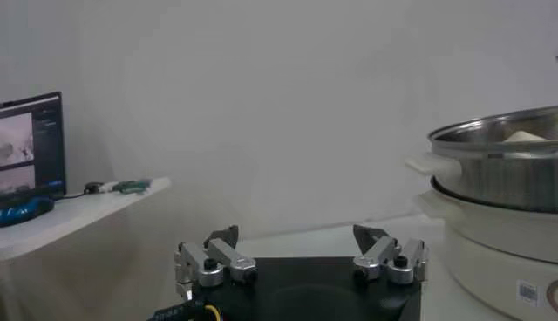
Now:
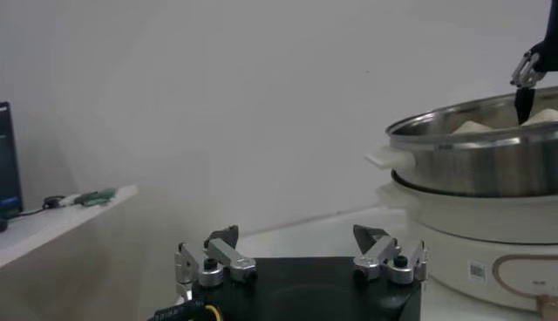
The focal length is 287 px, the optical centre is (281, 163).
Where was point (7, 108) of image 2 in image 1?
[59, 97]
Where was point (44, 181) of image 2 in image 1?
[86, 168]
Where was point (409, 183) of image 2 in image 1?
[452, 192]
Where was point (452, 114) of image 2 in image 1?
[503, 123]
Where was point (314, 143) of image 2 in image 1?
[347, 146]
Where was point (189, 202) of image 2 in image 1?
[218, 197]
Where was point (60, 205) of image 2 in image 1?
[99, 191]
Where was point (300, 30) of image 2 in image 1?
[340, 31]
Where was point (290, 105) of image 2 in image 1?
[325, 106]
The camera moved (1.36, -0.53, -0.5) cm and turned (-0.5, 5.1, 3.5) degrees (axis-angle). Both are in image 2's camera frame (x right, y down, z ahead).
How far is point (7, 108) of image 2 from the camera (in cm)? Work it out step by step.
Same point in image 1: (59, 97)
Lens distortion: small
Corrected for the turn = (59, 97) rotated by (0.5, -5.1, -3.5) degrees = (10, 105)
Disparity in x = 10 - 7 = 3 px, too small to triangulate
Depth ≈ 62.9 cm
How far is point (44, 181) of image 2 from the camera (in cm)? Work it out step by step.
Same point in image 1: (86, 168)
Lens distortion: small
Corrected for the turn = (86, 168) rotated by (0.5, -5.1, -3.5) degrees = (47, 179)
Disparity in x = 47 - 44 = 3 px, too small to triangulate
Depth ≈ 74.6 cm
